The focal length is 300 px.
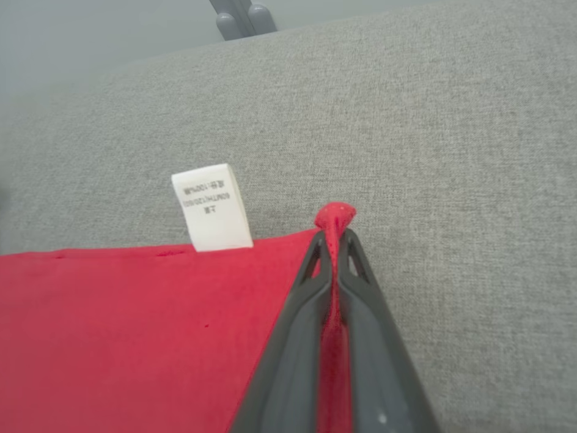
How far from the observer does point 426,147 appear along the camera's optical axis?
14.3cm

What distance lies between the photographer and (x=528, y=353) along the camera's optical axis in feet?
0.310

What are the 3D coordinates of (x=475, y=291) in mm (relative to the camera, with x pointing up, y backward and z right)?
(-29, -109, 72)

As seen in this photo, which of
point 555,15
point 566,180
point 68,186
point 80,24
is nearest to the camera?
point 566,180

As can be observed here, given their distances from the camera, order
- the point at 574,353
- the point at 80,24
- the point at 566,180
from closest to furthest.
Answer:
the point at 574,353 < the point at 566,180 < the point at 80,24

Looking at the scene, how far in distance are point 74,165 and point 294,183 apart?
0.182 metres

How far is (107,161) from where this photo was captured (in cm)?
22.5

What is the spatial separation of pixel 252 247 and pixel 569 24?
22.3 cm

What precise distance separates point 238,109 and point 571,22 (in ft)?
0.695

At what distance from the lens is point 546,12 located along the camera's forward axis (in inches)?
6.44

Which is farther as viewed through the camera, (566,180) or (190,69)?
(190,69)

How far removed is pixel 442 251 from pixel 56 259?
207 millimetres

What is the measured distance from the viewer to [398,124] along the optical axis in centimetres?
15.6

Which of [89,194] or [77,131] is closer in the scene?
[89,194]

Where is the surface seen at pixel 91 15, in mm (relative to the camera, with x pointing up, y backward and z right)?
(401, -621, -393)

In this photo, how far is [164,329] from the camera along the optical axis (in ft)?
0.457

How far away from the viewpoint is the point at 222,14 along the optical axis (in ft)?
1.870

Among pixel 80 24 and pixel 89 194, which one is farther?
pixel 80 24

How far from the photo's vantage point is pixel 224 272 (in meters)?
0.140

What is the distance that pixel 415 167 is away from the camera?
14.1 cm

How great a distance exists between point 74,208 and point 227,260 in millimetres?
136

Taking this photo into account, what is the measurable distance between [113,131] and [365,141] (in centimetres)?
19.7

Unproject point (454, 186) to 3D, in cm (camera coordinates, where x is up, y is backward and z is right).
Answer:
(1.4, -12.9, 7.6)
